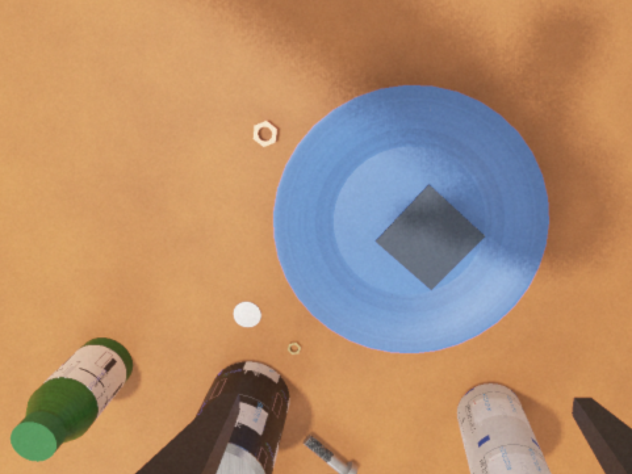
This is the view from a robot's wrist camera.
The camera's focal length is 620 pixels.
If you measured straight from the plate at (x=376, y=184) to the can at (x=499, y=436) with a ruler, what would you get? About 20.1cm
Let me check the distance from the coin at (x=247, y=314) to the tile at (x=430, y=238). About 15.7cm
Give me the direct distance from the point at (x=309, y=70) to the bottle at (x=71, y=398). About 28.1cm
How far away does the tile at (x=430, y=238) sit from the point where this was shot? About 46.2cm
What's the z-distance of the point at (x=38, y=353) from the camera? About 52.5cm
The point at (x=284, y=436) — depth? About 52.7cm
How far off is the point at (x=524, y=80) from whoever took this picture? About 43.5cm
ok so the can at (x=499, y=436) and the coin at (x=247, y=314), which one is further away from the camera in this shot The coin
